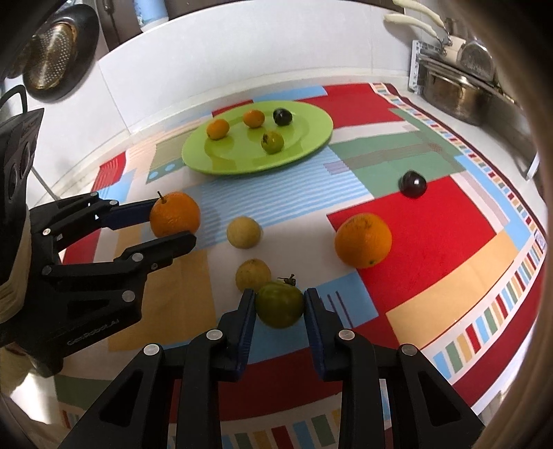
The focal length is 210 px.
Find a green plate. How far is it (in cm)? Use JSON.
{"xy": [238, 153], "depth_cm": 26.1}
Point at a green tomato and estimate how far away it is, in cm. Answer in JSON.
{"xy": [279, 301], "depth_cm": 10.5}
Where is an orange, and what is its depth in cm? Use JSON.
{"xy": [363, 239], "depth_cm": 12.7}
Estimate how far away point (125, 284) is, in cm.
8.6
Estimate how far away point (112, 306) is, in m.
0.069
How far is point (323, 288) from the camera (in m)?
0.150
